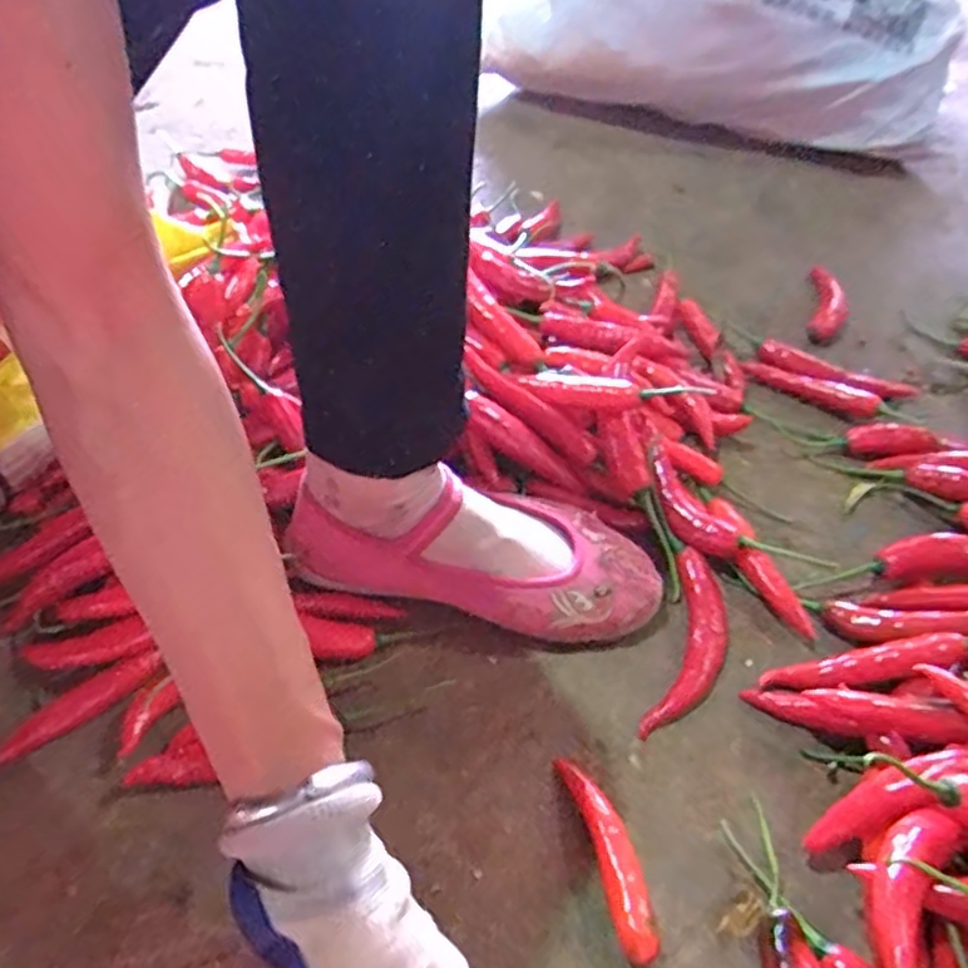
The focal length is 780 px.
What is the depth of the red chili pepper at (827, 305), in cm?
68.0
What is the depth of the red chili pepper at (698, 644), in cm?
46.0
